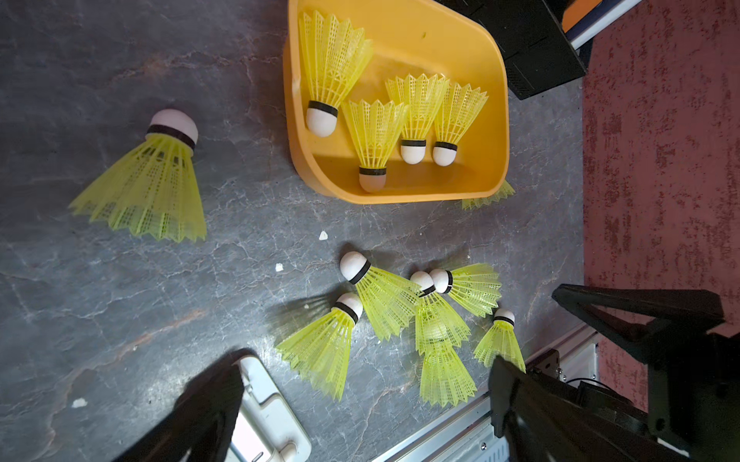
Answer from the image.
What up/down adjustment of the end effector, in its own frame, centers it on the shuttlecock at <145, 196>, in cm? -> up 4.0
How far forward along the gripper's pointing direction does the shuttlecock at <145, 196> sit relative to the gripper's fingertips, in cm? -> 6.9
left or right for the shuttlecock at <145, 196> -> left
